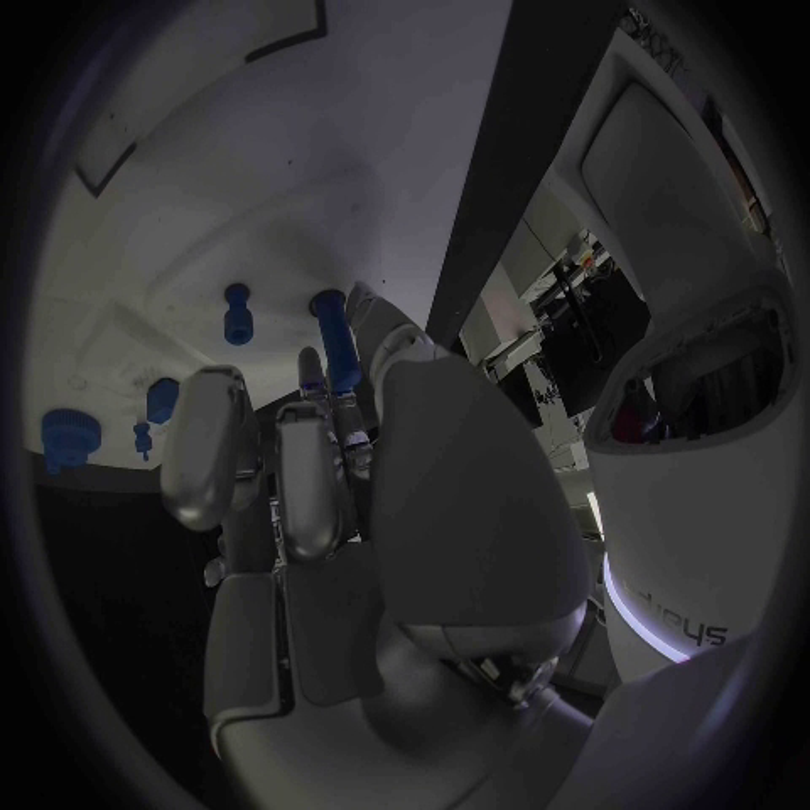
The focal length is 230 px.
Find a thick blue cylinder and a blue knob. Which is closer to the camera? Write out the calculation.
Thick blue cylinder: at (345, 367), depth ≈ 11.2 cm
Blue knob: at (237, 319), depth ≈ 8.0 cm
Depths: 8.0 < 11.2
Closer to the camera: blue knob
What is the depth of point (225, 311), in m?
0.09
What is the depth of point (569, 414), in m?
0.92
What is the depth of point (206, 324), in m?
0.09
